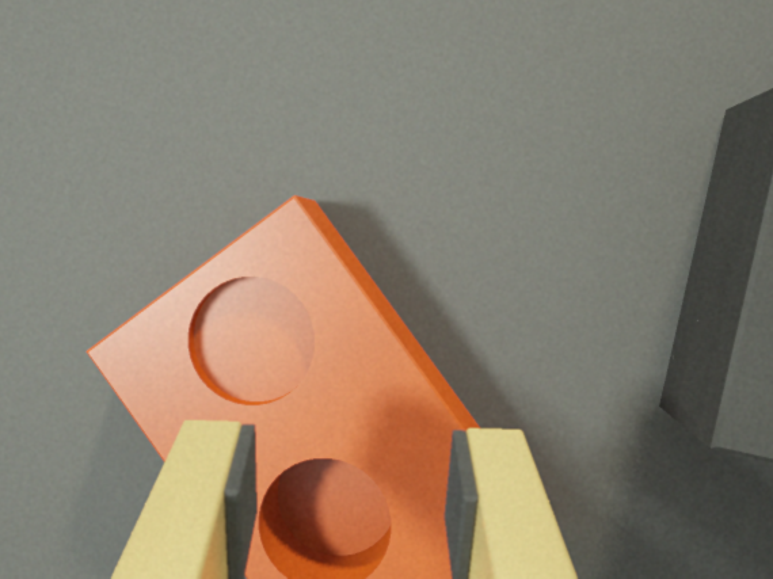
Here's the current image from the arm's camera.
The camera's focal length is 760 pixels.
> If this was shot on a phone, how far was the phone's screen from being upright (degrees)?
84 deg.
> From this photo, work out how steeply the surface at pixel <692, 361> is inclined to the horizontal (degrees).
90 deg.
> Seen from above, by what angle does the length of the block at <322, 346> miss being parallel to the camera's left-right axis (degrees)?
54 deg.
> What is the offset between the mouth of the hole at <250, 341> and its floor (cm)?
0.4 cm.
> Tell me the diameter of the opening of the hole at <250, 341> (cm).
2.6 cm.
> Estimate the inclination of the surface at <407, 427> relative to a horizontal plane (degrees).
0 deg.
